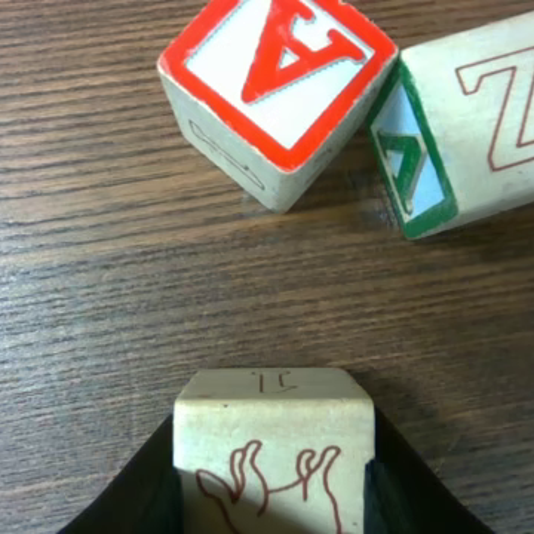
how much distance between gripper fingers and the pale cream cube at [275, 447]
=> About 2.2 cm.
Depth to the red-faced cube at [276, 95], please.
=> About 7.8 cm.
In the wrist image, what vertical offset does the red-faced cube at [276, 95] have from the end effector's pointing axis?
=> Up 6.3 cm.
